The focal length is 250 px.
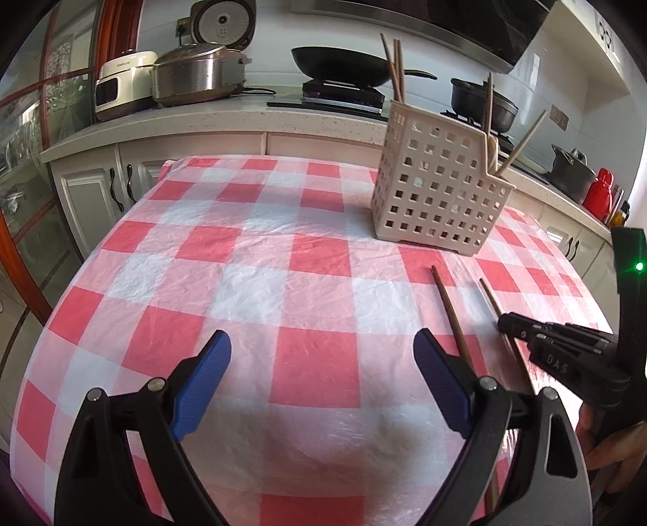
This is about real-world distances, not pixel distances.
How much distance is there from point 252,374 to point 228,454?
0.055 meters

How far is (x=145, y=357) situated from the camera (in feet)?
0.442

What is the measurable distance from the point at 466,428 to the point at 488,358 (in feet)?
0.474

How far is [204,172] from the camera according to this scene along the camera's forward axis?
1.183ft

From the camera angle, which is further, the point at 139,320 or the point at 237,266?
the point at 237,266

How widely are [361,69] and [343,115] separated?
0.209 meters

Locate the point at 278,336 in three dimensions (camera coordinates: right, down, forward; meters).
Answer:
(-0.031, 0.049, 0.168)

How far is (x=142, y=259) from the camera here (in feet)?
0.659

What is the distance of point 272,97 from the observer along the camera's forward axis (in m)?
0.612

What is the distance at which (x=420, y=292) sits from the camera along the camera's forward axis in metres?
0.219

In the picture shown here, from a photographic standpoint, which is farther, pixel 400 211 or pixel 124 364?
pixel 400 211

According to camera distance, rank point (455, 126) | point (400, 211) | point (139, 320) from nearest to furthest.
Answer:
point (139, 320) < point (455, 126) < point (400, 211)

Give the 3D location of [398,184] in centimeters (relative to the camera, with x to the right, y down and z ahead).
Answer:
(7.4, -7.9, 22.5)

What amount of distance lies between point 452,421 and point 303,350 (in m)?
0.111

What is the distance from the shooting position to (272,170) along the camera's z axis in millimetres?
389

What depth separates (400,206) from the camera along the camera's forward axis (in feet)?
0.795

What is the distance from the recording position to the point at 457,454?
0.109m
